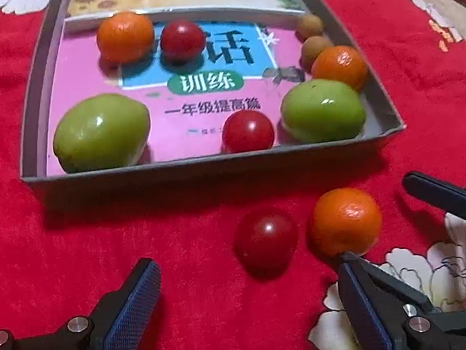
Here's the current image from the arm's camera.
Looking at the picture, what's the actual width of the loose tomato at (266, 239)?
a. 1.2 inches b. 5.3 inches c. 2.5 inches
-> a. 1.2 inches
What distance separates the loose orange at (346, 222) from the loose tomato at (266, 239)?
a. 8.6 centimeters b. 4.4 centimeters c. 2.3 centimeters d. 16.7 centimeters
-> b. 4.4 centimeters
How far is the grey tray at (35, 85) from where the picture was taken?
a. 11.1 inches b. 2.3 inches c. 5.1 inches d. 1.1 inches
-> c. 5.1 inches
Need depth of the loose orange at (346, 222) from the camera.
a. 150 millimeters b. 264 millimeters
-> a. 150 millimeters
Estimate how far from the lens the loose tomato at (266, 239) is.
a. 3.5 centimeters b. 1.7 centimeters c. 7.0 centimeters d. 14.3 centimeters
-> d. 14.3 centimeters
